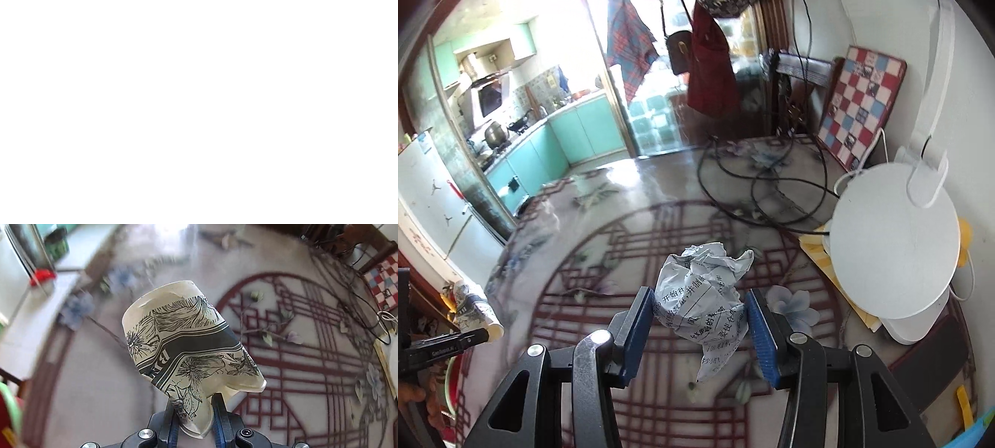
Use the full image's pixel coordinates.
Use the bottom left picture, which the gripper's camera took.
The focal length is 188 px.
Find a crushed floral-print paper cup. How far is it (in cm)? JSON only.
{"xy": [191, 341], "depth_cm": 9.5}
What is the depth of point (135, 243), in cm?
32.0
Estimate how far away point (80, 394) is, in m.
0.190
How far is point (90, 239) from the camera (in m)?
1.464
